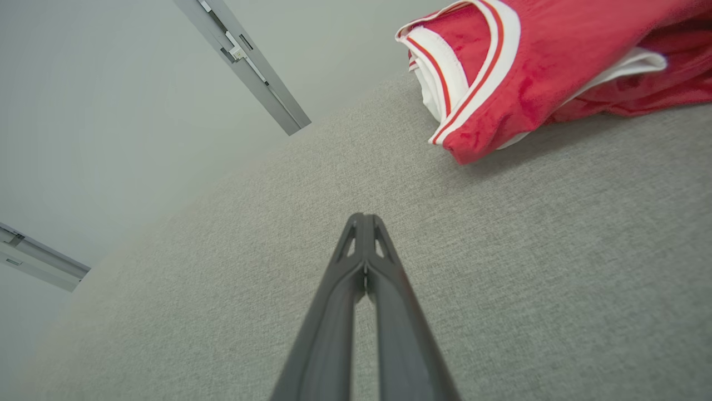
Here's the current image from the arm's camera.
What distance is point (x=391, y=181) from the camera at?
21.9 cm
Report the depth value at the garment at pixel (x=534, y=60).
15.1 cm
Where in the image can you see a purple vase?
I can't see the purple vase here.
